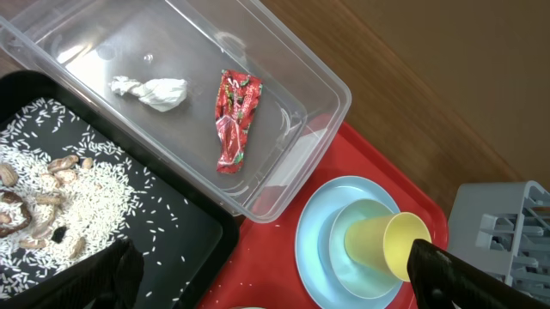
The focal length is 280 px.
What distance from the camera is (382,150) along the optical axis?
17.99 inches

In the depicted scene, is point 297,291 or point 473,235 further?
point 473,235

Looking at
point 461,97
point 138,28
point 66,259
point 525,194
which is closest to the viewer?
point 66,259

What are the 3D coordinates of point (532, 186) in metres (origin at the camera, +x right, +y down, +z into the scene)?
(0.393, 0.048, 0.423)

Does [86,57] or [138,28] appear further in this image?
[138,28]

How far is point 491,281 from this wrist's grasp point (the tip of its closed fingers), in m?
0.06

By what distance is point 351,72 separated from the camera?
0.47 meters

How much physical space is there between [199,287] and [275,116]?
0.23 meters

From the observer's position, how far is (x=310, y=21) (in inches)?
17.95

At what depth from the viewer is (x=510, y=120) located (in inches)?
23.55

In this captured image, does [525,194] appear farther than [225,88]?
Yes

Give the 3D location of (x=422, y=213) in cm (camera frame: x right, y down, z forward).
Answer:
(24.0, 9.5, 45.6)

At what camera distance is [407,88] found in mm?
512

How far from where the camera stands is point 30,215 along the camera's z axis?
0.844ft

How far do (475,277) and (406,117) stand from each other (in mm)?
478

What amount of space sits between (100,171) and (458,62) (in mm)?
649

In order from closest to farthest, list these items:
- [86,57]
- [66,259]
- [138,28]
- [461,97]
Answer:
[66,259], [86,57], [138,28], [461,97]

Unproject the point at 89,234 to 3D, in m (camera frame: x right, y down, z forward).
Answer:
(-0.187, 0.080, 0.278)

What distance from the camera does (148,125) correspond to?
12.67 inches

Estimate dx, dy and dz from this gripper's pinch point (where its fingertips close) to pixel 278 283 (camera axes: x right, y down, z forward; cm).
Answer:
(0.5, 12.4, 24.6)

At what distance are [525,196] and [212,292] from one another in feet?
1.51

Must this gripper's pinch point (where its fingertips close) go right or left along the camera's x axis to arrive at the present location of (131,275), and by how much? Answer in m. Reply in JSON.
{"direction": "left", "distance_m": 0.046}

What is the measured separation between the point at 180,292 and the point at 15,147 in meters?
0.22

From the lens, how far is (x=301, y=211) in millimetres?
372

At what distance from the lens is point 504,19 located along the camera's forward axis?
1.894 ft

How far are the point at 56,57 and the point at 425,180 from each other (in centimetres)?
55.1

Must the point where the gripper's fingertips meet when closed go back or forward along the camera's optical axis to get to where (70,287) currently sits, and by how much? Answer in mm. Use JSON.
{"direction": "back", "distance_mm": 31}
